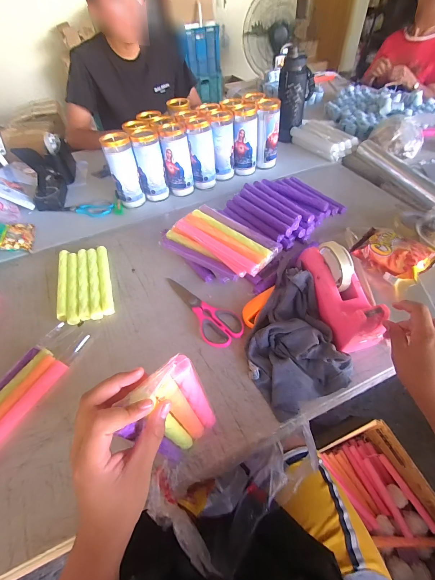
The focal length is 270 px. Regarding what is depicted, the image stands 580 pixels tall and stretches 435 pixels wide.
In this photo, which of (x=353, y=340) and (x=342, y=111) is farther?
(x=342, y=111)

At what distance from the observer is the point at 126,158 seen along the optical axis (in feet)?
2.278

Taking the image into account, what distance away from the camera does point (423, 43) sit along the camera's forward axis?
4.049ft

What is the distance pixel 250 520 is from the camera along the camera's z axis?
404 mm

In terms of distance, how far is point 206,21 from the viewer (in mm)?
1903

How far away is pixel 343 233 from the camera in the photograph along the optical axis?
64.1 centimetres

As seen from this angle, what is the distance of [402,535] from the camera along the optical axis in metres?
0.739

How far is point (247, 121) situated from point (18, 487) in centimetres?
91.7

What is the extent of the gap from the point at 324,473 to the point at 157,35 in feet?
8.340

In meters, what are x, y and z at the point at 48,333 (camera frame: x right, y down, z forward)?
(-0.319, 0.082, 0.504)

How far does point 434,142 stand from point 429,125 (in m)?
0.096

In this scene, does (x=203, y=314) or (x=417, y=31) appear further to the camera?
(x=417, y=31)

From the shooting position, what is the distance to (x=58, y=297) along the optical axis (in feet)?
1.792

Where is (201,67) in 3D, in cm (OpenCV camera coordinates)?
(-12.6, -171.1, 205.1)

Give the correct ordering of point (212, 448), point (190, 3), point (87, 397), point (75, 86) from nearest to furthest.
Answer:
point (87, 397) → point (212, 448) → point (75, 86) → point (190, 3)

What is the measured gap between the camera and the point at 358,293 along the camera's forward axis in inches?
17.58

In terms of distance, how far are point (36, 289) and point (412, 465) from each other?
1.094 metres

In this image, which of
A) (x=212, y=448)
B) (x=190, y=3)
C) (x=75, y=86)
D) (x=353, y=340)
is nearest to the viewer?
(x=212, y=448)

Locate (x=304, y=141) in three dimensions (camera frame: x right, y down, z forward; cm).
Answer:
(30.0, -51.4, 92.2)

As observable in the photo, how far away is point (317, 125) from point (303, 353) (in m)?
0.855

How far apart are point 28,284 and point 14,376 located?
0.236 metres

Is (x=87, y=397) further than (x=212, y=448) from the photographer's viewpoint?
No

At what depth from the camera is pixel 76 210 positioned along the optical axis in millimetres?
778
